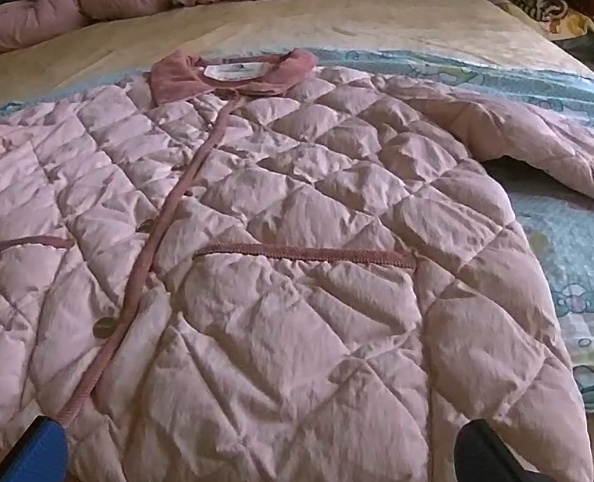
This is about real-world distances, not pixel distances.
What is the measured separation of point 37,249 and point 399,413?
281mm

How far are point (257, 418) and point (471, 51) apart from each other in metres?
0.862

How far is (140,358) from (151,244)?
104mm

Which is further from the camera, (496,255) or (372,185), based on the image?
(372,185)

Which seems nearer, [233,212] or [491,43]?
[233,212]

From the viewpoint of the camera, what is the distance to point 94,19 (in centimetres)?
145.0

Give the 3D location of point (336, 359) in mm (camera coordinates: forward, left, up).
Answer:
(245, -21, -62)

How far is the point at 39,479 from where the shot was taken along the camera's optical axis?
84 millimetres

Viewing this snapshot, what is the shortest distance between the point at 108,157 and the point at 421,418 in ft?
1.334

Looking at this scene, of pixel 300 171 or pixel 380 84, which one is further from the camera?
pixel 380 84

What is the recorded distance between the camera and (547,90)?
24.85 inches

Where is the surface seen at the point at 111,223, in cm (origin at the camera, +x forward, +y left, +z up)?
(35.7, 14.5, 1.6)

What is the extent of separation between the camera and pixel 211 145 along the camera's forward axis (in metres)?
0.474

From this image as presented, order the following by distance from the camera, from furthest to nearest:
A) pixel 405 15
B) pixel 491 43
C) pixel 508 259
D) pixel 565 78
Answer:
pixel 405 15 > pixel 491 43 > pixel 565 78 > pixel 508 259

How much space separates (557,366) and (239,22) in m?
1.095

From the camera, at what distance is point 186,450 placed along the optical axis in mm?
206

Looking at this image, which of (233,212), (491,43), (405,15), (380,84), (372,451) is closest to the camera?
(372,451)

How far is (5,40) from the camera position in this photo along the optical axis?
1341 millimetres

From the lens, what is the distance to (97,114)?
58.6 centimetres

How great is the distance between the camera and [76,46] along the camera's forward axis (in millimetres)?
1193

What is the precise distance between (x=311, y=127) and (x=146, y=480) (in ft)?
1.252

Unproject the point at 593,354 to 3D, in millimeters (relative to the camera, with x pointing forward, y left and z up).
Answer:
(266, -197, -68)

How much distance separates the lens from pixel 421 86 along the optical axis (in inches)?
21.00
